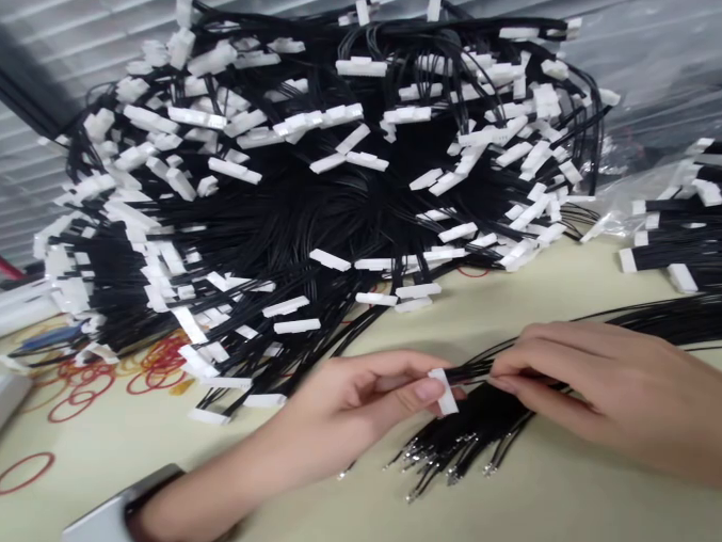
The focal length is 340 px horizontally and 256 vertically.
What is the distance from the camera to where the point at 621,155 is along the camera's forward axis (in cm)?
33.2

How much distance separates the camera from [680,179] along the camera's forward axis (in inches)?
10.37

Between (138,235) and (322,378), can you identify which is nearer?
(322,378)

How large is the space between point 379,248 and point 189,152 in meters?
0.172

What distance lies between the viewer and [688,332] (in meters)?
0.172

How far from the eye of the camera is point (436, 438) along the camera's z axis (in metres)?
0.164

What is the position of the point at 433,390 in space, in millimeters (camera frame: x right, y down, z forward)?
(36, 80, 156)

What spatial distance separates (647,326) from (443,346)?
0.131 metres

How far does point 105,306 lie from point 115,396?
0.143m

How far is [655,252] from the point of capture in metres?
0.238

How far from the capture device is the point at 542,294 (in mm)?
251

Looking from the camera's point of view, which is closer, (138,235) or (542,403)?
(542,403)

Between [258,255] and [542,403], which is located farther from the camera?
[258,255]

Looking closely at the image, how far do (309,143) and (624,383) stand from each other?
28.6cm

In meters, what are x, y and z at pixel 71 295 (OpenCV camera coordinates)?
(-0.274, 0.036, 0.365)

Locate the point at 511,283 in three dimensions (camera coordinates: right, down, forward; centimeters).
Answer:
(13.0, 1.4, 27.5)

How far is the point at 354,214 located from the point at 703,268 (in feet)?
0.877

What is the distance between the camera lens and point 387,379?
0.613ft

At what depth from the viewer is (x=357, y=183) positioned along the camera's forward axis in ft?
0.980

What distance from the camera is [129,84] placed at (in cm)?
24.7

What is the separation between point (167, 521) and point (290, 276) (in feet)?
0.621
